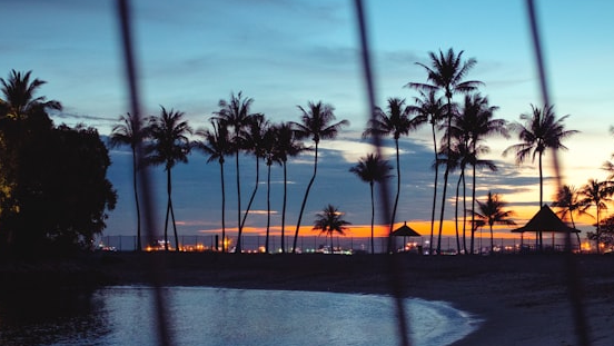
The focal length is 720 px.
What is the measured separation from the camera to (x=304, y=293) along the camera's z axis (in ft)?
108

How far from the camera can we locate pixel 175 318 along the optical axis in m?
22.1

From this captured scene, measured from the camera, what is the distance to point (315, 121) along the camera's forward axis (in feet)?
191

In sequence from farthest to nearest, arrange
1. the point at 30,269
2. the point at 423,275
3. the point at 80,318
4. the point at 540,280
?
the point at 30,269 > the point at 423,275 > the point at 540,280 > the point at 80,318

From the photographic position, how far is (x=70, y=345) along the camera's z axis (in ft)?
49.8

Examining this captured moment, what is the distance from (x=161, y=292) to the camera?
1.20m

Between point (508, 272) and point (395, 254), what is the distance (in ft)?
98.1

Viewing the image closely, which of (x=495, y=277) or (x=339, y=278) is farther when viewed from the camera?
(x=339, y=278)

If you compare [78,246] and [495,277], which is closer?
[495,277]

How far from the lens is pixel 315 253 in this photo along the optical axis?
5564 centimetres

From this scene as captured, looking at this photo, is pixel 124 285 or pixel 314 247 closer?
pixel 124 285

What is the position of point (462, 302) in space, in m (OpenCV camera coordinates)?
(5.11, 4.25, 23.48)

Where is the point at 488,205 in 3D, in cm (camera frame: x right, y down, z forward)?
(1740, 315, 6911)

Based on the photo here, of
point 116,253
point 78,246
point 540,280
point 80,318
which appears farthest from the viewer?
point 116,253

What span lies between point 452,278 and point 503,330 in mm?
16557

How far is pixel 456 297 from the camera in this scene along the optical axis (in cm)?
2524

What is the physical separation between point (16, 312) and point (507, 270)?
19.4 m

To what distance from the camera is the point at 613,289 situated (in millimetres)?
19753

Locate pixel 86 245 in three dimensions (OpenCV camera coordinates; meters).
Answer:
(-15.21, 5.01, 49.42)

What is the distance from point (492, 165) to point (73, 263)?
30.1 metres

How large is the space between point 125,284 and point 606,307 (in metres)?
34.0

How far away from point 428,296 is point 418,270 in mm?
7756

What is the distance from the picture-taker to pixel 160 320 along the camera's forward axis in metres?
1.18
